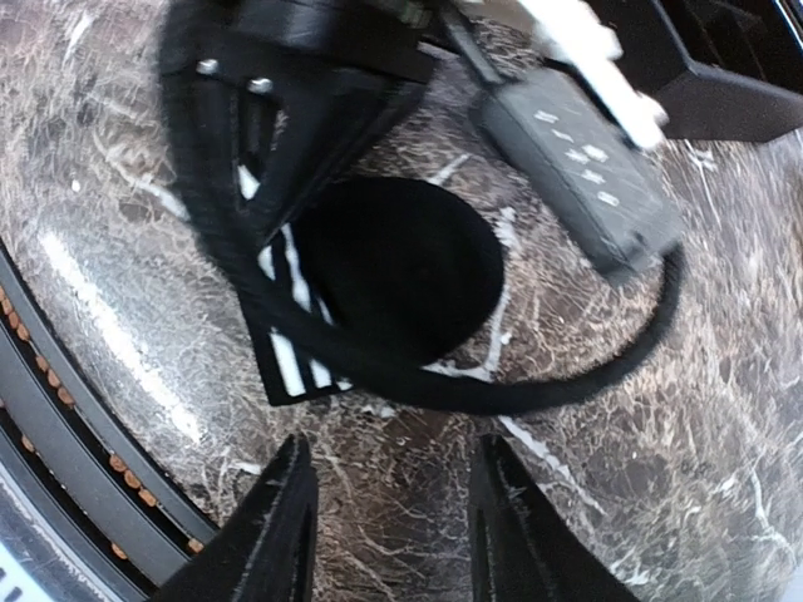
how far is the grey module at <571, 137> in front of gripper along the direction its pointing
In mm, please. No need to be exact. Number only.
32
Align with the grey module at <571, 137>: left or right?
right
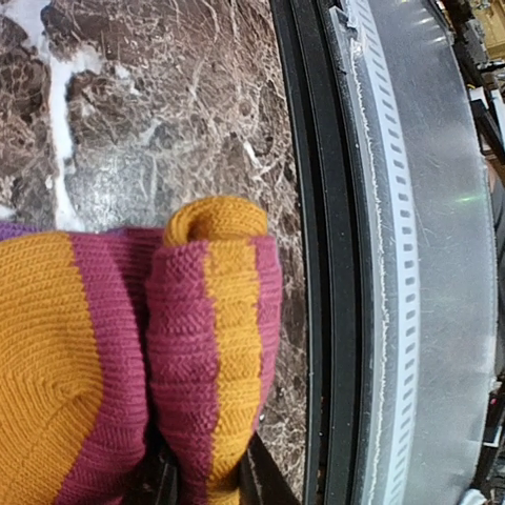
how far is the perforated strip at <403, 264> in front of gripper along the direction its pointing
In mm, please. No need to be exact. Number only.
119
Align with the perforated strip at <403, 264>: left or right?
right
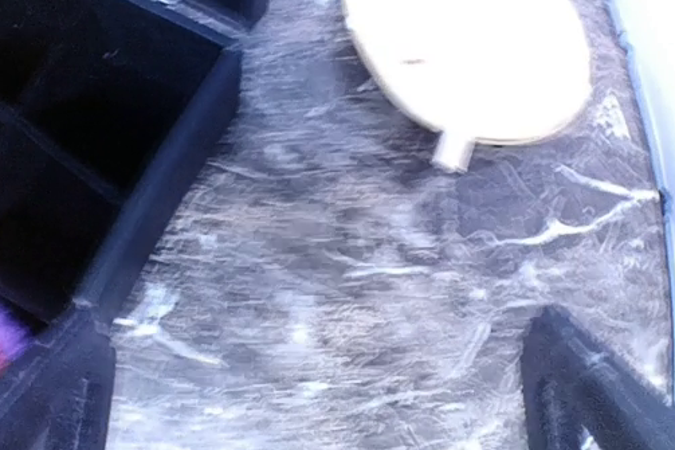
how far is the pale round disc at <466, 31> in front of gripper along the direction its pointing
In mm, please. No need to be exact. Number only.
266
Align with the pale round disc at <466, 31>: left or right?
right
